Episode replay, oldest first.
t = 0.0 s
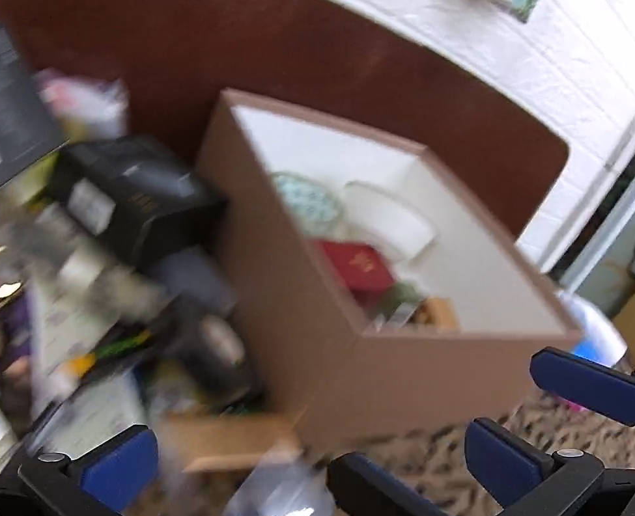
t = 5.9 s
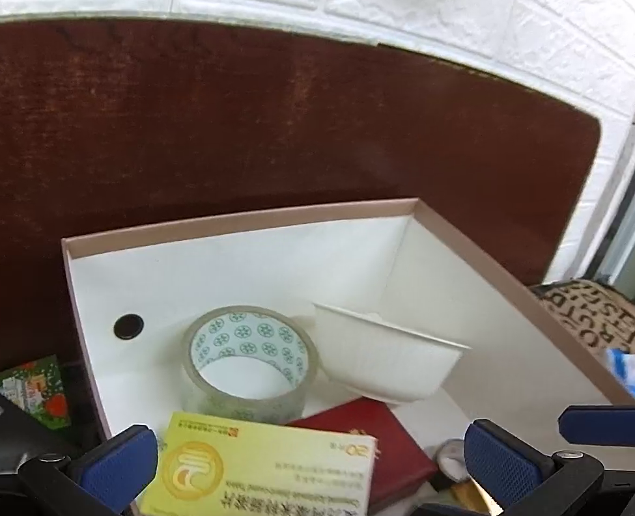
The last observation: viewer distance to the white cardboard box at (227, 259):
31.6 centimeters.
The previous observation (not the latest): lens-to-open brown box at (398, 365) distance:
27.2 centimeters.
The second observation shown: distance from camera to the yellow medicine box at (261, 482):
23.2 centimeters.
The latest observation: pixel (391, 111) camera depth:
33.6 centimeters.
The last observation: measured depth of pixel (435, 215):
36.5 centimeters.
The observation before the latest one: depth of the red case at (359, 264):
46.2 centimeters.
